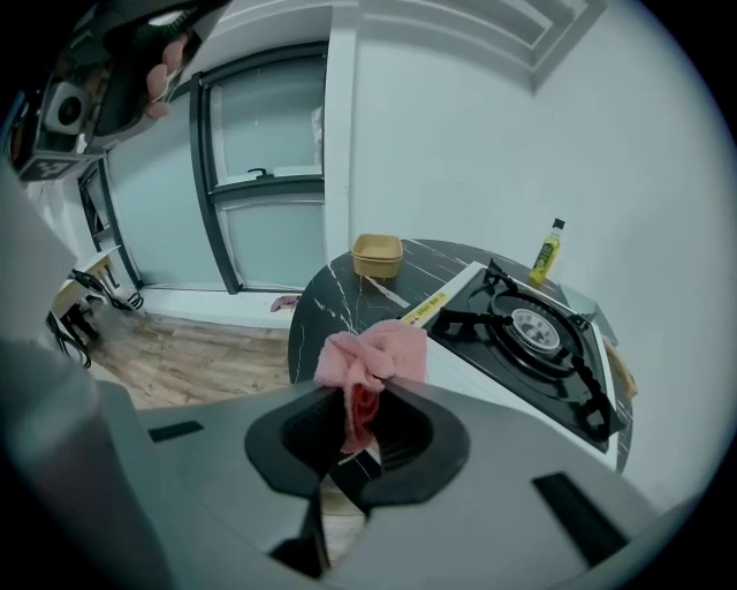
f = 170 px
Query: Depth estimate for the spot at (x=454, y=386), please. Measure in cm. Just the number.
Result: 11.0
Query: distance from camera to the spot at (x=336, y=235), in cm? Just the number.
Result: 83.2
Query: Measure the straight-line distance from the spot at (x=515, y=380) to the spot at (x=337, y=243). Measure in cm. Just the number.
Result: 85.3
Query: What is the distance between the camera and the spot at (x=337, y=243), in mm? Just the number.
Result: 857
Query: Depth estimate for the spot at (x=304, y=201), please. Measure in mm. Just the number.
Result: 1013
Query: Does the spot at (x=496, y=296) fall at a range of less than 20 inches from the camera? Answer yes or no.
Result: yes
